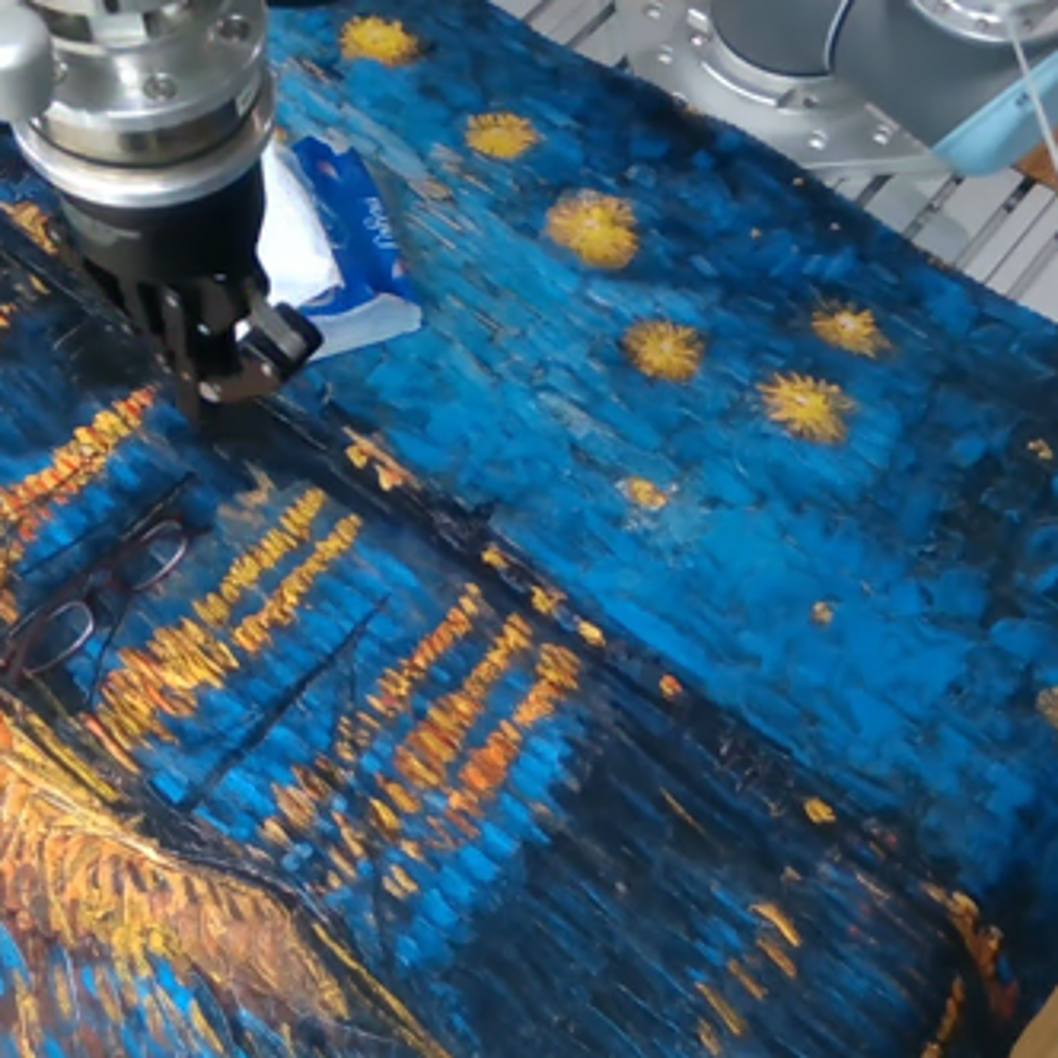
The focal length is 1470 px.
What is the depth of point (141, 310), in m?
0.583
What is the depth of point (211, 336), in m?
0.590
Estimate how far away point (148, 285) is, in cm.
57.4
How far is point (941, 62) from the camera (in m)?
0.857
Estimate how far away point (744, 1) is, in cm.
96.3
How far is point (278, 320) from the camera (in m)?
0.557
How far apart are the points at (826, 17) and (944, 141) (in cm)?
10.8
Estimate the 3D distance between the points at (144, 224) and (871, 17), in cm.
56.1
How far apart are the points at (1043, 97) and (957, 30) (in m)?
0.065
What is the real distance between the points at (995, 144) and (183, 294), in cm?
53.8
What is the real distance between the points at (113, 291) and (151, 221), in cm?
10.8
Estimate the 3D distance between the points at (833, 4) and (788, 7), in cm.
3.6
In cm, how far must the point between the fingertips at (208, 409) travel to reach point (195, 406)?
2.1
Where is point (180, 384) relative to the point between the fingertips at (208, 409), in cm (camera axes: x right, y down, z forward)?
-0.7, -0.9, -2.7
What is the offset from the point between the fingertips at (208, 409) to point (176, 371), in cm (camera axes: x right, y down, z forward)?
-0.7, -1.4, -3.4
